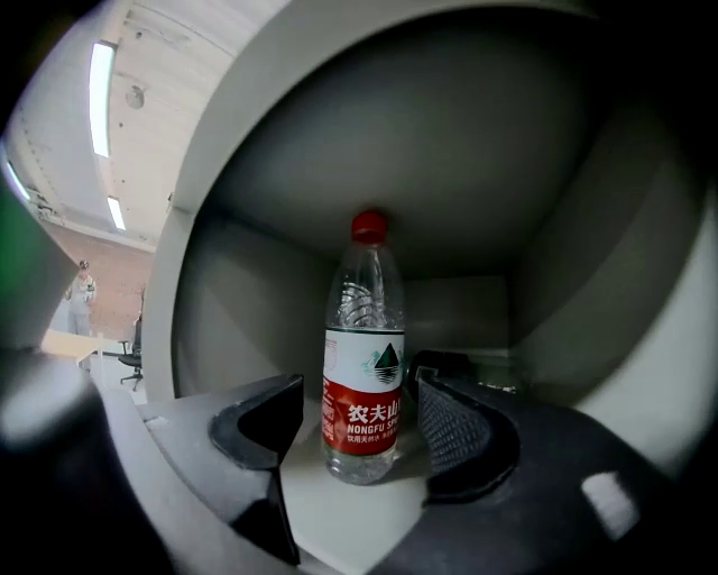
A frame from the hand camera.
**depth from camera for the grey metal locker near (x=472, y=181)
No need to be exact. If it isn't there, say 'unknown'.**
It's 97 millimetres away.

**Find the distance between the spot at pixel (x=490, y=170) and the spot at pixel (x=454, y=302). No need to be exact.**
Estimated: 278 millimetres.

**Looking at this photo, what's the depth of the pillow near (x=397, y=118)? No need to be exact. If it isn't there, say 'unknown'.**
unknown

